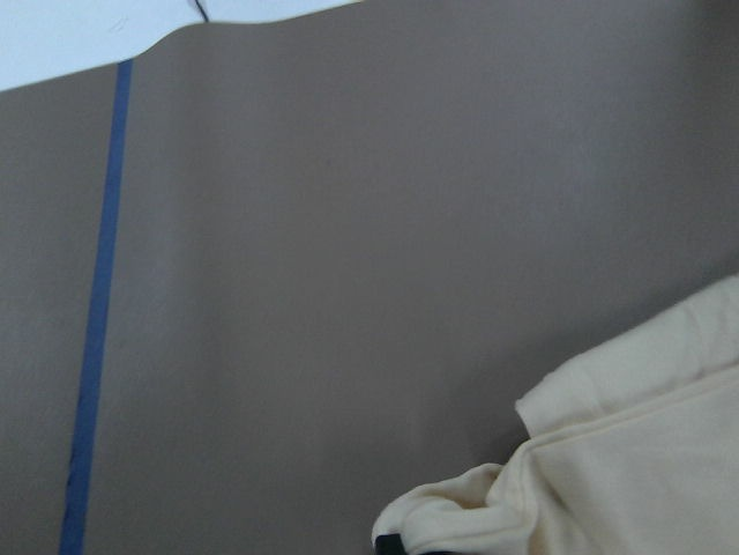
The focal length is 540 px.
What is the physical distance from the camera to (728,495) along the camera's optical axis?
18.0 centimetres

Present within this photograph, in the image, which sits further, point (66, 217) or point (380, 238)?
point (66, 217)

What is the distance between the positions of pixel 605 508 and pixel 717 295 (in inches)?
3.88

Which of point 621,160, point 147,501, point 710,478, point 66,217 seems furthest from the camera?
point 66,217

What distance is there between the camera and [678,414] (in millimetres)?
192

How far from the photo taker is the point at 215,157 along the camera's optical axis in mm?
296

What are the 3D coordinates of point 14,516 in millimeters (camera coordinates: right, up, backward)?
(-149, -99, -224)

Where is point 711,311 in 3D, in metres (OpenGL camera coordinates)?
(0.134, -0.012, -0.210)

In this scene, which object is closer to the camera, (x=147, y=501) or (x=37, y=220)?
(x=147, y=501)

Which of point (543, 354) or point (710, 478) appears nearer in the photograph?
point (710, 478)

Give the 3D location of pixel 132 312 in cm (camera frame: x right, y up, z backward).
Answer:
(-11.5, -1.5, -25.9)

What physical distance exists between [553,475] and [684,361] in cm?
6.8

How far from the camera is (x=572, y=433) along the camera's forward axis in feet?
0.62

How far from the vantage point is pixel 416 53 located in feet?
1.01

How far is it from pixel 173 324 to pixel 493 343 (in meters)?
0.15

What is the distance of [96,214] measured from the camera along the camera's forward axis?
291 millimetres

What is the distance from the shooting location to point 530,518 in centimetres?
17.6

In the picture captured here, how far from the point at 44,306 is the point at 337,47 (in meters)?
0.22

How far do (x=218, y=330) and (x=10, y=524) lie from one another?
11.5 cm

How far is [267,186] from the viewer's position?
28.2cm

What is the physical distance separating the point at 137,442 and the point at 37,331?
0.276 ft

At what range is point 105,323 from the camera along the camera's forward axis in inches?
10.19

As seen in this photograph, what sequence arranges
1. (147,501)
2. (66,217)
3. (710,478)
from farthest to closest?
(66,217) → (147,501) → (710,478)
